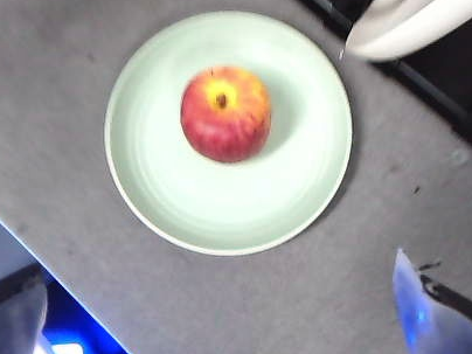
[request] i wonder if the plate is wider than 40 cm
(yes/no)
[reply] No
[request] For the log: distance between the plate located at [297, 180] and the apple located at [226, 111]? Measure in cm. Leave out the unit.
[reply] 9.3
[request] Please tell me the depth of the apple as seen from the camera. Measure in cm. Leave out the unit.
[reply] 38.1
